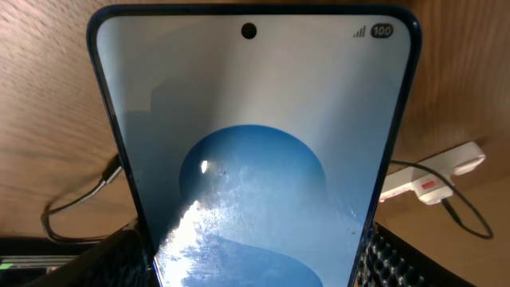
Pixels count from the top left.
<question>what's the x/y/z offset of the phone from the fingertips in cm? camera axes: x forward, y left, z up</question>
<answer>(-2.8, -0.1, 4.7)</answer>
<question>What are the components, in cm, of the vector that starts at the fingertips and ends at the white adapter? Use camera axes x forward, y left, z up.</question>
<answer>(28.3, -29.7, 0.9)</answer>
